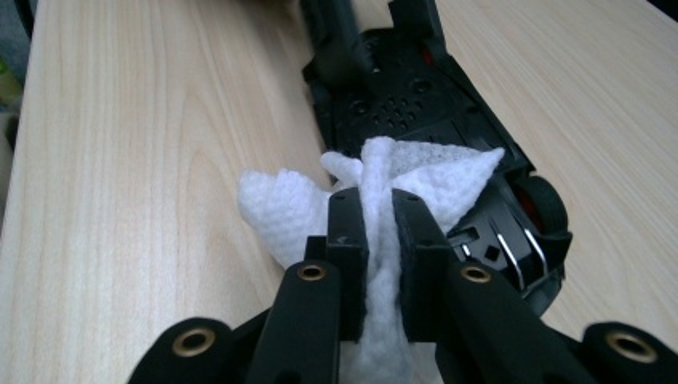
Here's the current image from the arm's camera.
**How far is the surface at (x=128, y=66) away from the car seen at (x=416, y=103)?
[A] 25cm
[B] 43cm
[C] 9cm
[D] 15cm**
[D] 15cm

**What's the camera depth reading for the surface at (x=155, y=188)?
[A] 7cm
[B] 27cm
[C] 14cm**
[C] 14cm

**Estimate how far from the lens the wipe seen at (x=280, y=208) is.
[A] 3cm
[B] 5cm
[C] 17cm
[D] 9cm**
[D] 9cm

**Which of the surface at (x=379, y=365) or the car seen at (x=416, y=103) is the shorter distance from the camera?
[A] the car seen at (x=416, y=103)
[B] the surface at (x=379, y=365)**
[B] the surface at (x=379, y=365)

**how far apart the surface at (x=579, y=108) and the wipe seen at (x=280, y=208)
[A] 15cm
[B] 6cm
[C] 25cm
[D] 9cm**
[C] 25cm

**Please tell me whether the surface at (x=128, y=66) or the surface at (x=579, y=108) is farther from the camera.
[A] the surface at (x=128, y=66)
[B] the surface at (x=579, y=108)**
[B] the surface at (x=579, y=108)

**the depth at the surface at (x=525, y=71)?
[A] 45cm
[B] 26cm**
[B] 26cm

**Depth of the surface at (x=414, y=200) from the viewer?
[A] 5cm
[B] 9cm**
[B] 9cm

